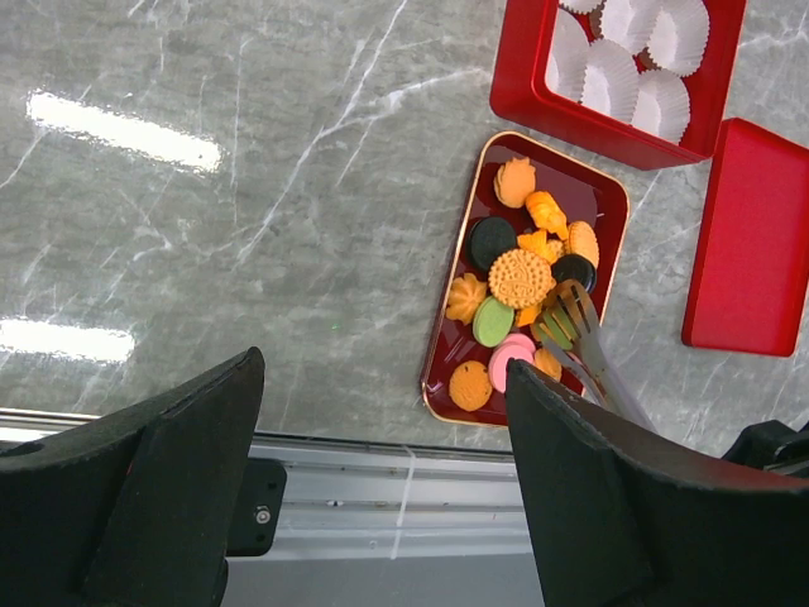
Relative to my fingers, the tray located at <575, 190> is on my right.
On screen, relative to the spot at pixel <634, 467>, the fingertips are higher.
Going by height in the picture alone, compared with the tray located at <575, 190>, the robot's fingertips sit lower.
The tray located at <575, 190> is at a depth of 44 centimetres.
